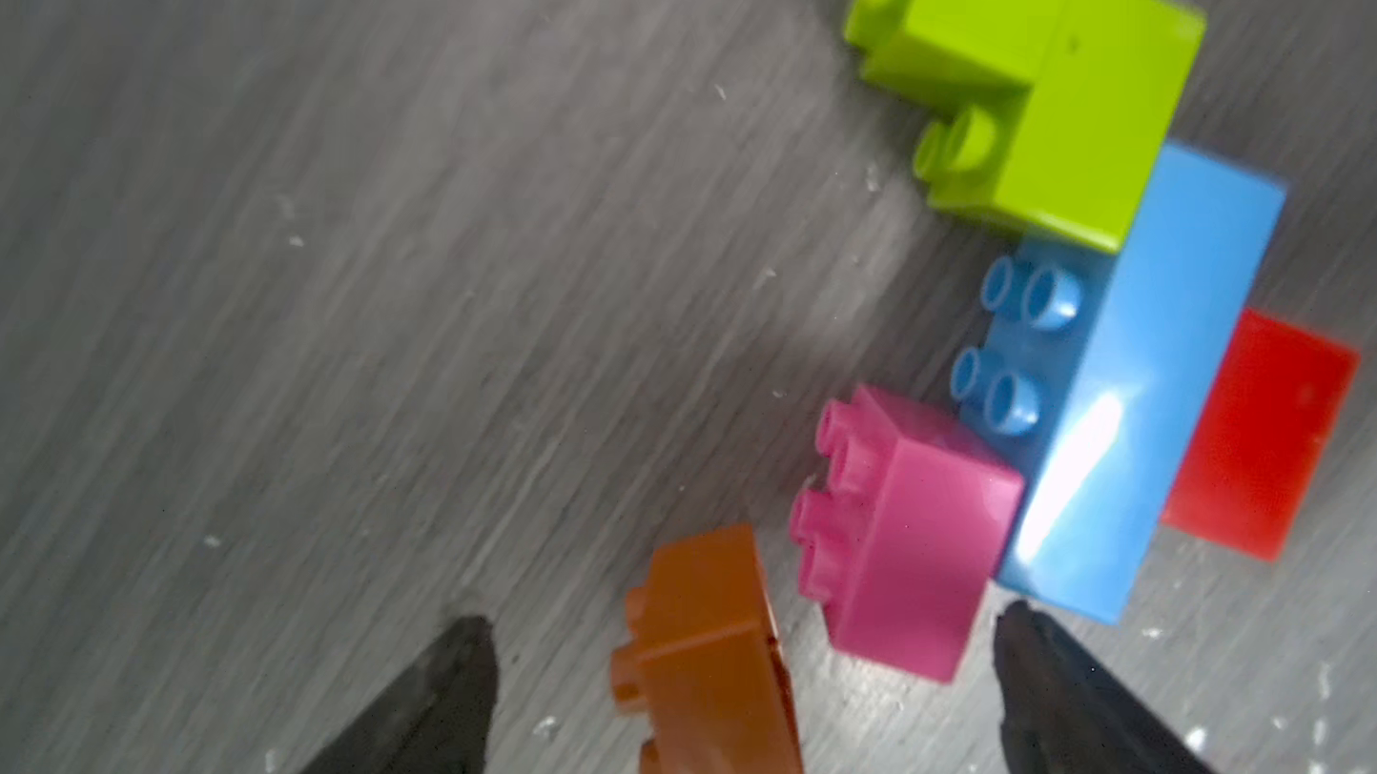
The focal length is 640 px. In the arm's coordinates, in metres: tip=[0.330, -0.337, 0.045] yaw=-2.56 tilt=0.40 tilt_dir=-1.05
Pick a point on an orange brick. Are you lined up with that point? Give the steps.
Orange brick: at (712, 690)
Spot straight below the gripper: (734, 657)
Gap right in the image ≈ -0.003 m
Gap up in the image ≈ -0.001 m
Image right, in the arm's axes = (cos(yaw), sin(yaw)) = (cos(-2.56), sin(-2.56)) = (-0.836, -0.549)
Image up, in the arm's axes = (-sin(yaw), cos(yaw)) = (0.549, -0.836)
Move = gap right × image right + gap up × image up = -0.003 × (-0.836, -0.549) + (-0.001) × (0.549, -0.836) = (0.002, 0.002) m
Target = tip + move = (0.330, -0.337) + (0.002, 0.002) = (0.332, -0.335) m
Distance to move = √(0.002² + 0.002²) = 0.003 m
Lined up (within 0.02 m)? 0.003 < 0.02, so yes
